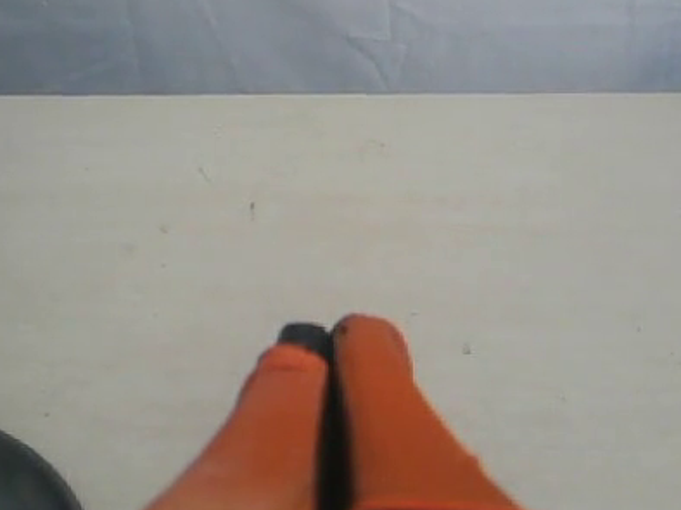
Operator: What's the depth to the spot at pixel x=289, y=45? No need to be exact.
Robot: Roughly 73 cm from the viewpoint.
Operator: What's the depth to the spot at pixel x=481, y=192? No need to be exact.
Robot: Roughly 55 cm from the viewpoint.
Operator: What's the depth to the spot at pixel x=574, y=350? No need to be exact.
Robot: Roughly 43 cm from the viewpoint.
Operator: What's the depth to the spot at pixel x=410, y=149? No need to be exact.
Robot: Roughly 59 cm from the viewpoint.
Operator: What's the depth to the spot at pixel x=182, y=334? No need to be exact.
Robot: Roughly 43 cm from the viewpoint.
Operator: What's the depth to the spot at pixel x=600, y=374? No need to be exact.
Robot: Roughly 42 cm from the viewpoint.
